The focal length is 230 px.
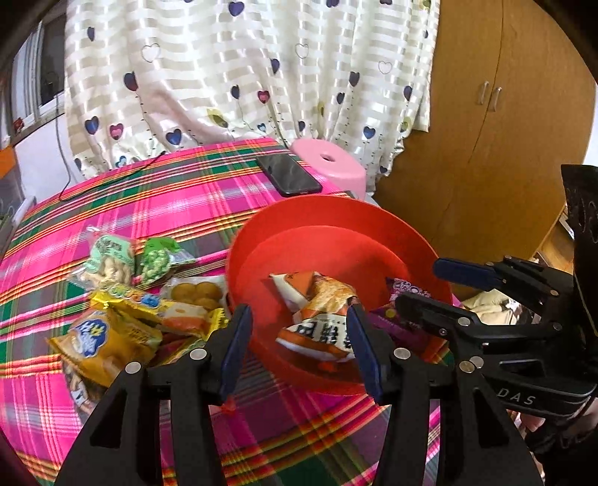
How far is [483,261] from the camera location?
2.240ft

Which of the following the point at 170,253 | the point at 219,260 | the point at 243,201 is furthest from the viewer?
the point at 243,201

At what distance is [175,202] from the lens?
0.329m

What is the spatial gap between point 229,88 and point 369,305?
2.059ft

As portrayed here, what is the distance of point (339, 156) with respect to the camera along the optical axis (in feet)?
2.197

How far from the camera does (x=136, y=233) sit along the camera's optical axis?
0.268 meters

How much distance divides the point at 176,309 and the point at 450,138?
38.00 inches

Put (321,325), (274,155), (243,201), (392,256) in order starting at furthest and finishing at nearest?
1. (274,155)
2. (243,201)
3. (392,256)
4. (321,325)

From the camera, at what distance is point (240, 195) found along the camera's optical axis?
357 mm

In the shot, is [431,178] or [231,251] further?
[431,178]

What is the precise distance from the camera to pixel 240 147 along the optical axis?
1.701 ft

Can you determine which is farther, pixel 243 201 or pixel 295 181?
pixel 295 181

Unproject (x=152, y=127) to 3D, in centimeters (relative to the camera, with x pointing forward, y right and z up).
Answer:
(47.6, -40.3, 34.4)

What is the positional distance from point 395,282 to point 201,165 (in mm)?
426

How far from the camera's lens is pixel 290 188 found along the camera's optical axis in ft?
1.216

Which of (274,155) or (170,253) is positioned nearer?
(170,253)

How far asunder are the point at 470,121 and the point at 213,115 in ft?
2.806

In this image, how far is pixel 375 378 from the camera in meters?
0.070

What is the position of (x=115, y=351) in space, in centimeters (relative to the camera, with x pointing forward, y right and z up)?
(10.7, -12.2, -6.7)

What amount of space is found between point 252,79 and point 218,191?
44.1 cm

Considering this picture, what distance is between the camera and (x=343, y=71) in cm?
56.2

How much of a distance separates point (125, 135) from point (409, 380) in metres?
0.740

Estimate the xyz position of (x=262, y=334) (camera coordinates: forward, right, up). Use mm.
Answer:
(188, -30, -72)
